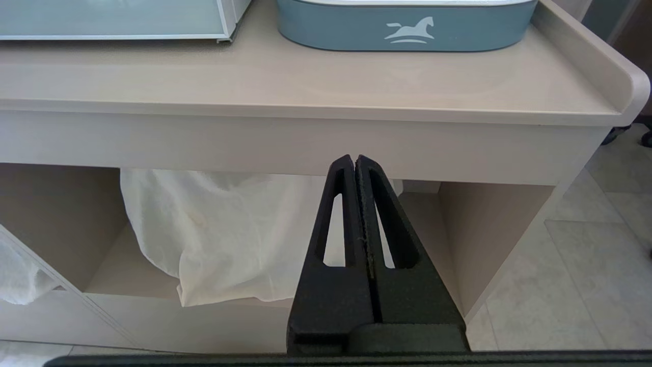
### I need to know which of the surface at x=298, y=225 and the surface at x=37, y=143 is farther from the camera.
the surface at x=298, y=225

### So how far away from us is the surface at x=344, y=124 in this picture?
330 millimetres

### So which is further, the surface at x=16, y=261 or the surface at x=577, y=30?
the surface at x=16, y=261

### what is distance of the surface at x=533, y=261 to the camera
1172 millimetres

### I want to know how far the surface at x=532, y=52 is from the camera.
386 millimetres

